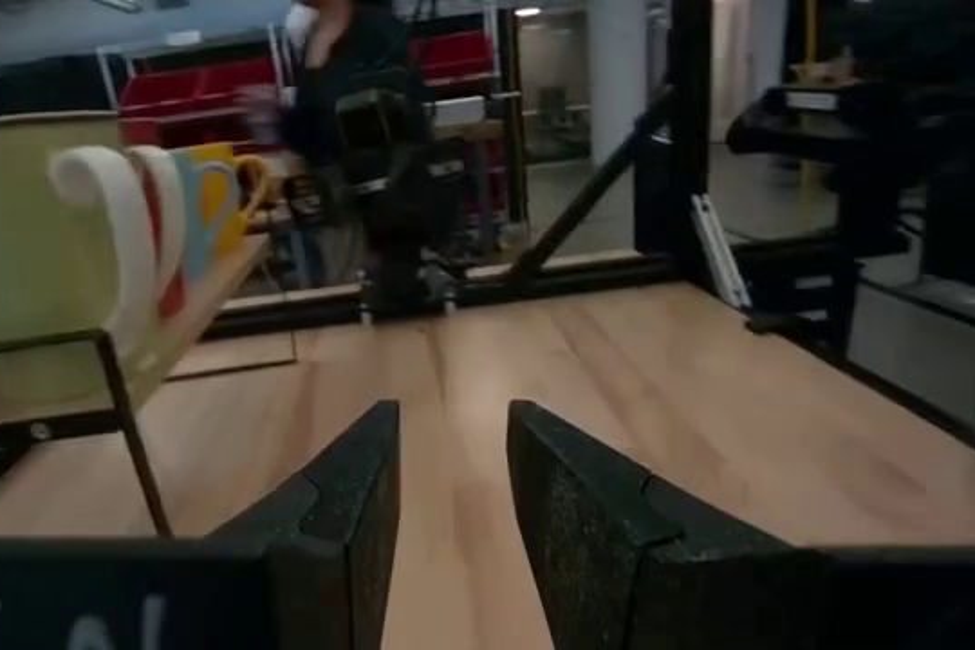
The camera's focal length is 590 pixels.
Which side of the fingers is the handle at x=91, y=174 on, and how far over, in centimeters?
13.8 centimetres left
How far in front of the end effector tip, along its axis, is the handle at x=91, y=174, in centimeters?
around 14.3 centimetres
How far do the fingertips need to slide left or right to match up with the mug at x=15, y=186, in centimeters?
16.9 centimetres left
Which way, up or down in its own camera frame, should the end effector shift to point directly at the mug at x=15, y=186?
up
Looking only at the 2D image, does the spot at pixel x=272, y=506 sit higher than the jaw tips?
no
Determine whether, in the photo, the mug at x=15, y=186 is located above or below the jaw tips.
above
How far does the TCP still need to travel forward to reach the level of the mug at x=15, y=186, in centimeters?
around 14.0 centimetres
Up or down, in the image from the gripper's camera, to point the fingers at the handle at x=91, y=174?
up
